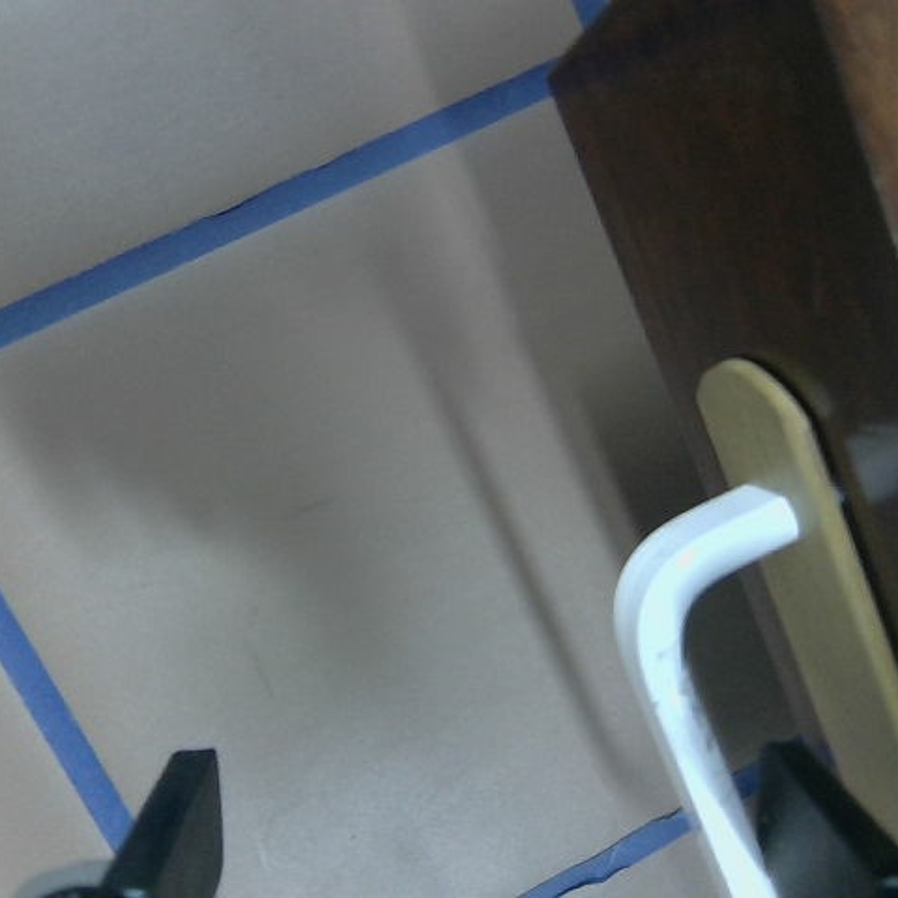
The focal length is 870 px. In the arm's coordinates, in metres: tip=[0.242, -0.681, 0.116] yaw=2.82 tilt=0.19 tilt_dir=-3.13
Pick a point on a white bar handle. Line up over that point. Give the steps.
White bar handle: pixel (741, 524)
Going straight down, the gripper lands at: (389, 616)
Error right in the picture ≈ 0.040 m
Error up in the picture ≈ 0.046 m
Picture right, in the arm's axes = (cos(yaw), sin(yaw)) = (cos(2.82), sin(2.82)) = (-0.949, 0.316)
Picture up, in the arm's axes = (-sin(yaw), cos(yaw)) = (-0.316, -0.949)
Move = error right · picture right + error up · picture up = 0.040 · (-0.949, 0.316) + 0.046 · (-0.316, -0.949) = (-0.052, -0.031) m
Target = tip + move = (0.242, -0.681) + (-0.052, -0.031) = (0.190, -0.712) m
Length of the move = √((-0.052)² + (-0.031)²) = 0.061 m
Already lined up (within 0.02 m)? 0.061 ≥ 0.02, so no
